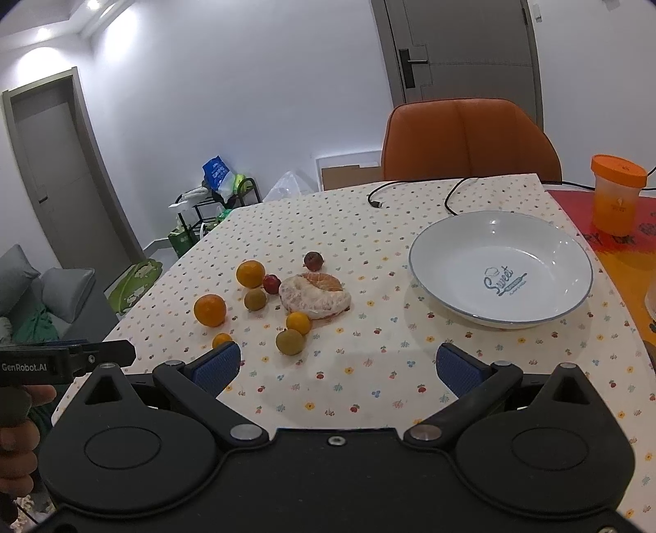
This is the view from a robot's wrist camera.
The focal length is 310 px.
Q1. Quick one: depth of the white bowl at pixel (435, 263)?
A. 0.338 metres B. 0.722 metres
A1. A. 0.338 metres

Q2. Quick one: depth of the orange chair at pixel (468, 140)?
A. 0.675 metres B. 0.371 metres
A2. A. 0.675 metres

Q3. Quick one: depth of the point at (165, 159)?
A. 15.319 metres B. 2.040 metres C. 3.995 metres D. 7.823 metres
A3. B. 2.040 metres

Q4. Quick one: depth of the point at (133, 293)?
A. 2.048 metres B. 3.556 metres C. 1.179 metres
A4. A. 2.048 metres

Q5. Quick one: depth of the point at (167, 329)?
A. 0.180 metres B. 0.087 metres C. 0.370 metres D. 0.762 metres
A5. C. 0.370 metres

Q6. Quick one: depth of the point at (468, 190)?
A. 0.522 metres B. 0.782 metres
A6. A. 0.522 metres

